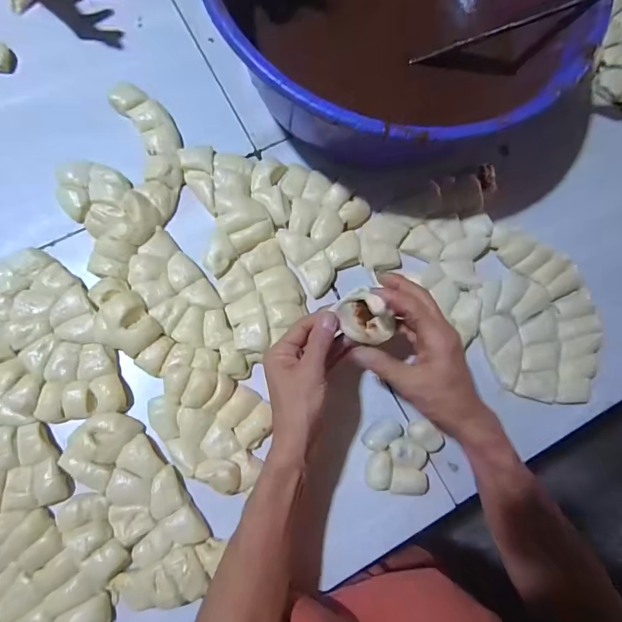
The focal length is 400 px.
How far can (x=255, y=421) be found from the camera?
432mm

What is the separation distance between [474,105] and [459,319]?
13.41 inches

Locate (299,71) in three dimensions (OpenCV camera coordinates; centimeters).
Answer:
(-2.1, -40.0, 71.6)

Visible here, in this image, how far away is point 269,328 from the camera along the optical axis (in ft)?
1.476

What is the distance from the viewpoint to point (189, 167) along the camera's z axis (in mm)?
494

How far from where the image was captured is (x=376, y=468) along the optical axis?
1.429 ft

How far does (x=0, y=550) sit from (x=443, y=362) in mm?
467

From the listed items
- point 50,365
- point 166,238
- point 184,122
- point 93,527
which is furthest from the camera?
point 184,122

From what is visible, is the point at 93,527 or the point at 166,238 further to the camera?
the point at 166,238

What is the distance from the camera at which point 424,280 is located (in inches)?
19.74

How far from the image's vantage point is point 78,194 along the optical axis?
0.472m

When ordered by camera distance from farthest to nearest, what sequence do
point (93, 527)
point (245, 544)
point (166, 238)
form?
point (166, 238) → point (93, 527) → point (245, 544)

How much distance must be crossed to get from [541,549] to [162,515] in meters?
0.367

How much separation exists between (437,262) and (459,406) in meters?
0.217

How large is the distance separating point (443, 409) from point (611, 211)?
0.564m

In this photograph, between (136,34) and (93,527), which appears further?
(136,34)

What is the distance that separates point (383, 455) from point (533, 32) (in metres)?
0.524

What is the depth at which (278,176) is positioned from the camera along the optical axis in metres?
0.504

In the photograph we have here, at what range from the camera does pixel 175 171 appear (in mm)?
497

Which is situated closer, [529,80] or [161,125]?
[161,125]

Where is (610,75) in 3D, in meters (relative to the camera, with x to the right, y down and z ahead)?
(0.415, -0.322, 0.604)

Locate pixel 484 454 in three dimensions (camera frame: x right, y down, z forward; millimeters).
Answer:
(155, 130, 352)

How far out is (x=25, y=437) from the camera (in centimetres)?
40.2
